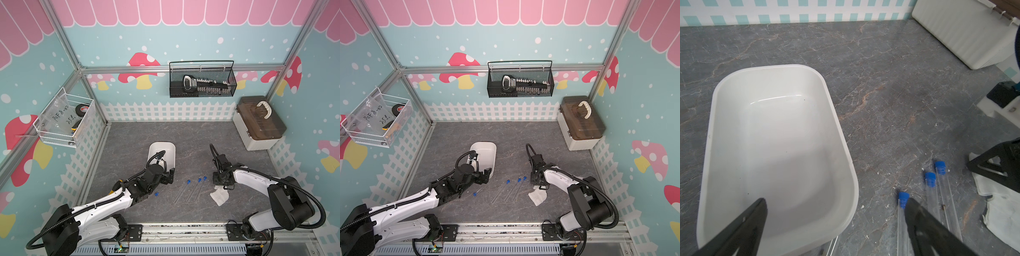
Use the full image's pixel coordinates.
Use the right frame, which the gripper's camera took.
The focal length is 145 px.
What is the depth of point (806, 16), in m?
0.47
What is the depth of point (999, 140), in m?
0.33
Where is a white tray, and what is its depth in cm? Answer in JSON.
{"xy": [779, 68], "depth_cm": 24.2}
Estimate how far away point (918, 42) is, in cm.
48.0
